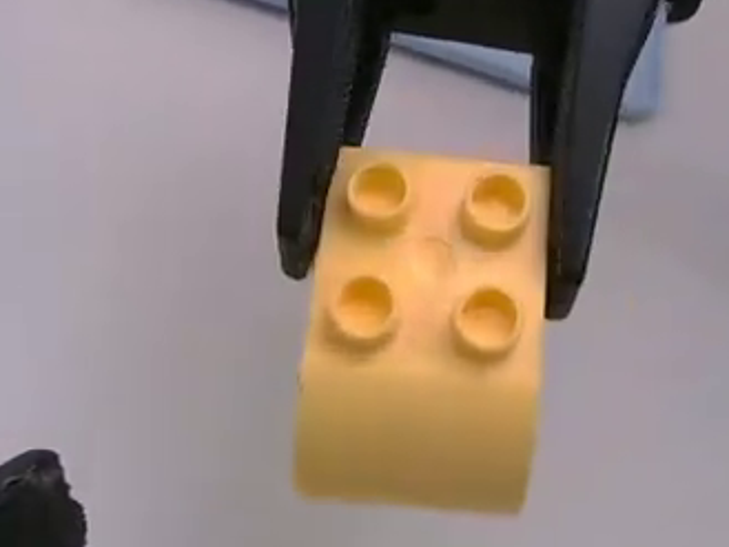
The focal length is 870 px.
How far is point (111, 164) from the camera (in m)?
0.375
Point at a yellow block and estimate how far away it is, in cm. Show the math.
Pixel: (424, 415)
Edges: (410, 505), (439, 156)
Size in pixels = √((439 - 410)² + (505 - 156)²) = 350 px
Actual size ≈ 4.7 cm
Depth = focal length · actual size / size in pixels = 870 · 4.7 / 350 = 11.7 cm
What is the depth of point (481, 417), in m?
0.110
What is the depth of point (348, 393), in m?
0.111
